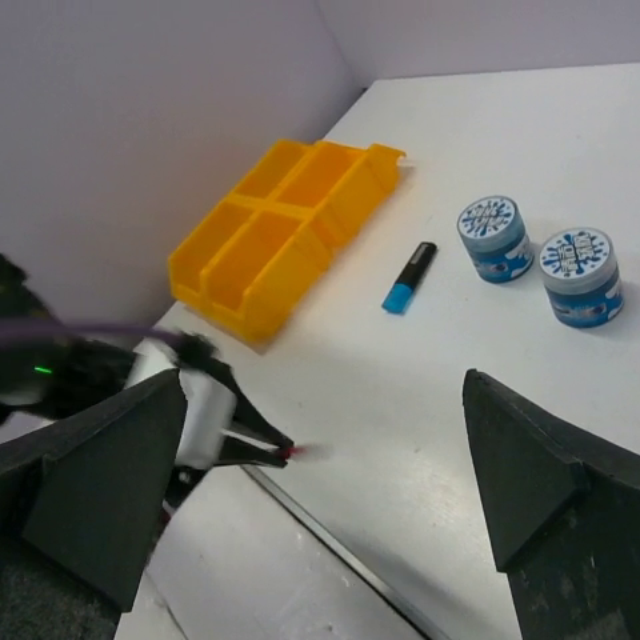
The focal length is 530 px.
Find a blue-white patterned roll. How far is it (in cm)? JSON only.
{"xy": [492, 230], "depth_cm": 52.3}
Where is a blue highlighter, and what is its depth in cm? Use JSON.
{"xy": [398, 300], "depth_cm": 61.1}
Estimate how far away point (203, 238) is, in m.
0.845
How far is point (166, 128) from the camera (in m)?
0.851
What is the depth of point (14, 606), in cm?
7.5
